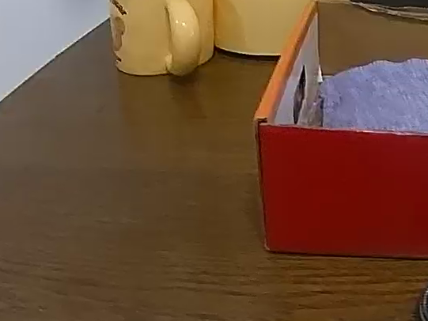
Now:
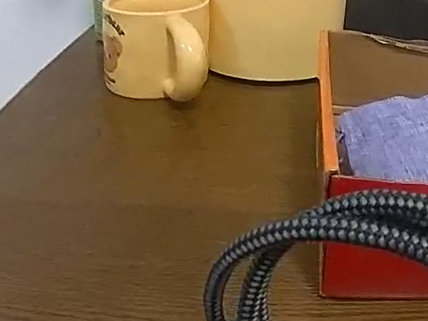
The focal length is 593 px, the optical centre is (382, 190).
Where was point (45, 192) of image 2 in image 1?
[39, 159]
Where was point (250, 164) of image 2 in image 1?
[234, 131]
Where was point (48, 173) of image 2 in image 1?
[45, 143]
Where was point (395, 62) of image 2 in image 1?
[387, 30]
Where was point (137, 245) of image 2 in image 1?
[109, 204]
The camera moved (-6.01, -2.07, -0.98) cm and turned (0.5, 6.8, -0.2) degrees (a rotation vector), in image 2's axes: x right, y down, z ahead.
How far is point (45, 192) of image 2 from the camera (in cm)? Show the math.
In image 1: (39, 159)
Lens distortion: too large to triangulate
Depth ≈ 34.0 cm
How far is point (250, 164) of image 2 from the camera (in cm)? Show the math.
In image 1: (234, 131)
Lens distortion: small
Without the rotation = (234, 131) rotated by (-0.5, -6.8, 0.2) degrees = (157, 133)
Shift in x = 157 - 250 = -93 px
Pixels from centre = 157 - 382 = -225 px
Depth = (focal length * move right - pixels from centre * move ahead) / shift = (593 * (-6.01) - (-225) * (-0.98)) / (-93) = (-3563.93 - 220.5) / (-93) = -3784.43 / (-93) = 40.7 cm
